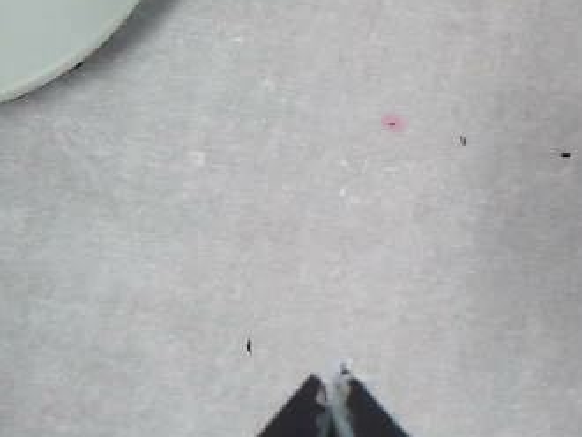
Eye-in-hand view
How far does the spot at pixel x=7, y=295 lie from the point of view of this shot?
37.6 cm
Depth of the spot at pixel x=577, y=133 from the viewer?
40.6 cm
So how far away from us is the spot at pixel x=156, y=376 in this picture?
36.6 cm
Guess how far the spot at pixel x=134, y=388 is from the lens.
36.4 cm
